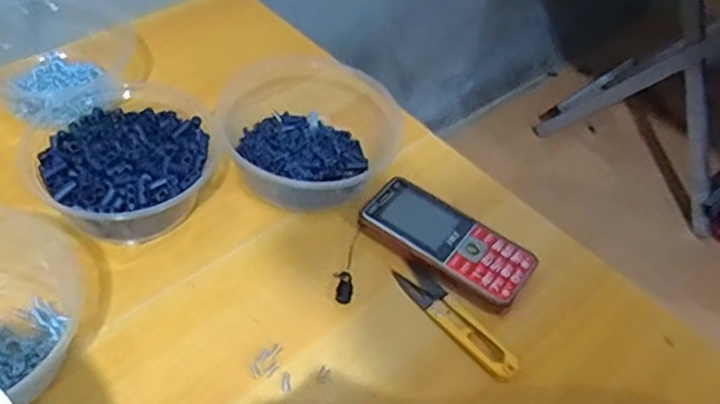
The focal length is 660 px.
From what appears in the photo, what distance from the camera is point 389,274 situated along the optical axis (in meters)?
0.489

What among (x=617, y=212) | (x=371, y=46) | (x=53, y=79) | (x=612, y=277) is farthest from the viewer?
(x=617, y=212)

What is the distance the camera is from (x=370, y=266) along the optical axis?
0.491 metres

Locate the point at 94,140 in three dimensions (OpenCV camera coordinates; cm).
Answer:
(-19.3, -4.4, 46.9)

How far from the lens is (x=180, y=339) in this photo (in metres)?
0.431

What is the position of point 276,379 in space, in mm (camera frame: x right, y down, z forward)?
(-53, 113, 423)

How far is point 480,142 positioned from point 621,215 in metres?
0.303

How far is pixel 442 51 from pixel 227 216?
787 mm

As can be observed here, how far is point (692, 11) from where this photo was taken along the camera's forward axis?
1.072 metres

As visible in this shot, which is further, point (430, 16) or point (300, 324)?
point (430, 16)

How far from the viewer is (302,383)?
16.66 inches

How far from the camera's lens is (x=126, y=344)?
424 millimetres

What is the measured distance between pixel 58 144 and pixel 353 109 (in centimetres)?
25.3

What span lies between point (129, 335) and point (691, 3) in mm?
999

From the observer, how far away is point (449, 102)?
1293 millimetres

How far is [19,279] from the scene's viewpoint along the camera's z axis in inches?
17.28

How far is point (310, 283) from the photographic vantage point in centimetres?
47.6

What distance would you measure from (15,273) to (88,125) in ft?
0.387

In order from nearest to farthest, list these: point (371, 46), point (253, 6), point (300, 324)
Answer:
point (300, 324) < point (253, 6) < point (371, 46)

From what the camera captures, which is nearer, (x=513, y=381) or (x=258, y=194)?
(x=513, y=381)

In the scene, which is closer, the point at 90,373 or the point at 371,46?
the point at 90,373

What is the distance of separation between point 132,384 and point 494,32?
3.478ft

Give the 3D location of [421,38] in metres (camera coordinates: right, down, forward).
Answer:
(0.101, -0.272, 1.099)
